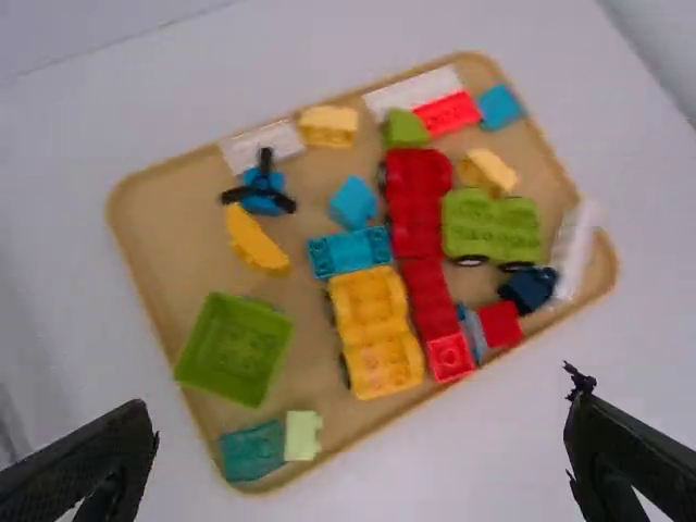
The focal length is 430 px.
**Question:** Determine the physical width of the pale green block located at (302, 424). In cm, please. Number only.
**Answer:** 2.1

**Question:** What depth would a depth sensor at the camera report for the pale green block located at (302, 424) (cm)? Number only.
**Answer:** 28.9

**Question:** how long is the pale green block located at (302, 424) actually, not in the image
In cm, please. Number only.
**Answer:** 3.2

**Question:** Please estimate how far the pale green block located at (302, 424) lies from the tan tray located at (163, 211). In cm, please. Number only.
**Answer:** 20.0

